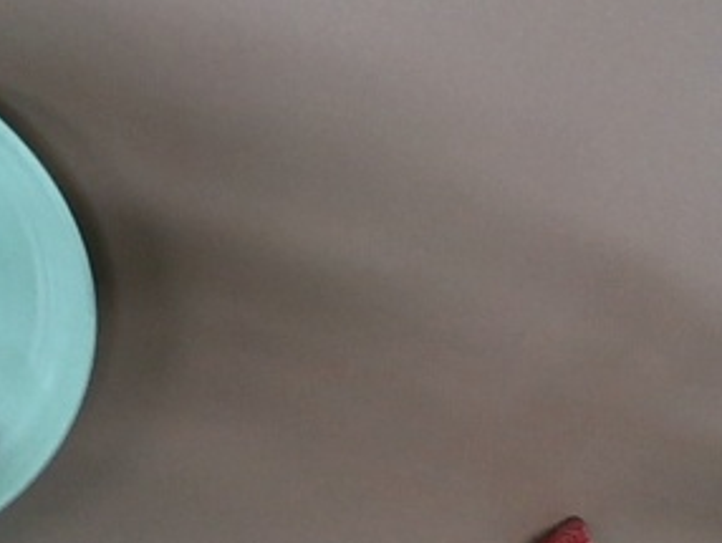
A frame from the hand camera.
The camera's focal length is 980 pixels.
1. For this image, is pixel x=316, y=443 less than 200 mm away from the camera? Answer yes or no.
no
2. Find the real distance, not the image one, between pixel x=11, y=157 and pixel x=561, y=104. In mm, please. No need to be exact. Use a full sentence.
The 3D distance between pixel x=11, y=157 and pixel x=561, y=104 comes to 198 mm.
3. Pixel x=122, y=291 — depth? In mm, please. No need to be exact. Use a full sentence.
The photo places pixel x=122, y=291 at a depth of 361 mm.
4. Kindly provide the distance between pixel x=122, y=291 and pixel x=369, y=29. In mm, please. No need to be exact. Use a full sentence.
Pixel x=369, y=29 lies at a distance from pixel x=122, y=291 of about 132 mm.
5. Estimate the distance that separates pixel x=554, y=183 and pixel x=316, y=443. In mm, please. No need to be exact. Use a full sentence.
The distance separating pixel x=554, y=183 and pixel x=316, y=443 is roughly 140 mm.
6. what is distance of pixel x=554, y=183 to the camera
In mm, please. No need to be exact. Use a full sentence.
The range from the camera to pixel x=554, y=183 is 377 mm.
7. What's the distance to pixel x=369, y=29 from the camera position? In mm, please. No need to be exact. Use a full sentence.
Pixel x=369, y=29 lies at roughly 342 mm from the camera.
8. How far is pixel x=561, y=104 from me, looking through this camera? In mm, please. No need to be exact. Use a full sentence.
In camera coordinates, pixel x=561, y=104 has a depth of 366 mm.
